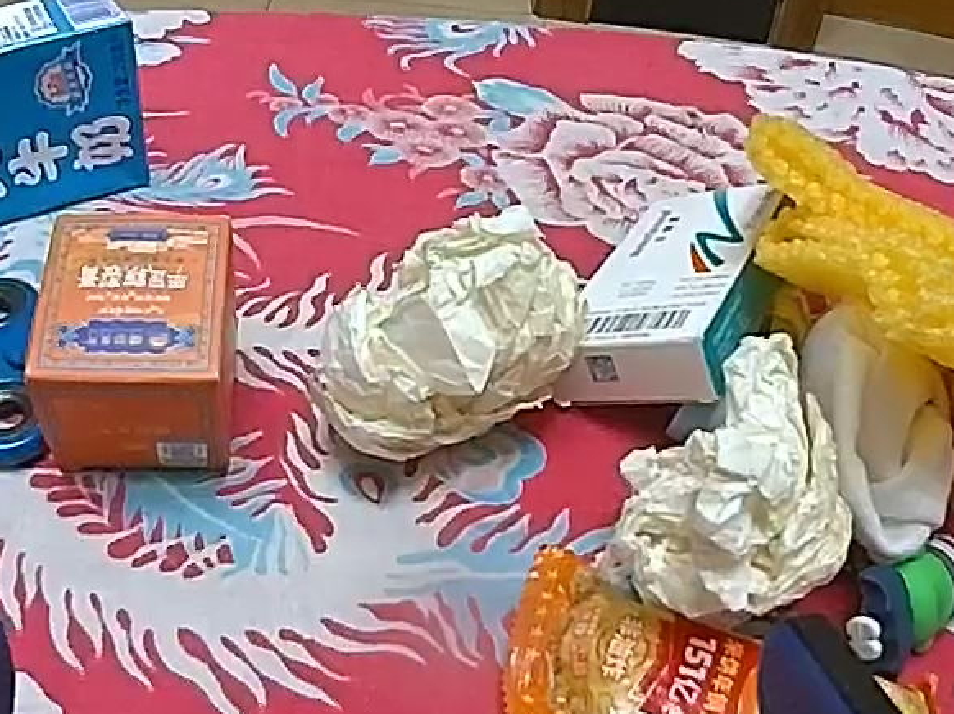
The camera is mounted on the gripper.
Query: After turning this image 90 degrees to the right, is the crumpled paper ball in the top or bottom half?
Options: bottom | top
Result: bottom
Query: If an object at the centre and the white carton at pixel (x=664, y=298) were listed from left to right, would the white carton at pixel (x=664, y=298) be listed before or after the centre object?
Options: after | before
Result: after
